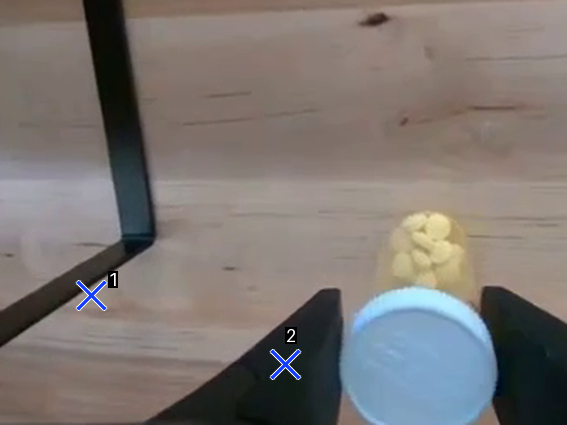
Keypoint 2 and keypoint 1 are 12.8 centimetres apart.
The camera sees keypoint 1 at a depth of 18.6 centimetres.
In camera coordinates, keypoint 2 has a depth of 7.3 centimetres.
